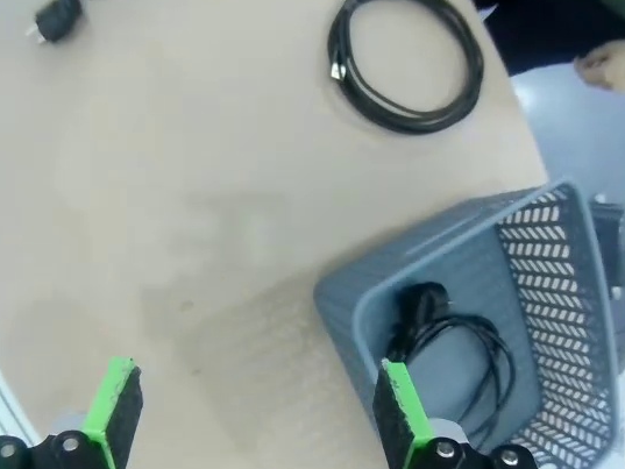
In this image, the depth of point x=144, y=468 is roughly 12.9 inches.
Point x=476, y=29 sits 16.0 inches from the camera.
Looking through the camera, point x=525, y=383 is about 16.9 inches away.
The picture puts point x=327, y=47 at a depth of 14.4 inches.
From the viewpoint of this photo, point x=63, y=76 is 12.1 inches away.
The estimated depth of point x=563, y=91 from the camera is 60.6 inches.
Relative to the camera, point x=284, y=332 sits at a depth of 14.1 inches.
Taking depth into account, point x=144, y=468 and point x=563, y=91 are 76.0 inches apart.
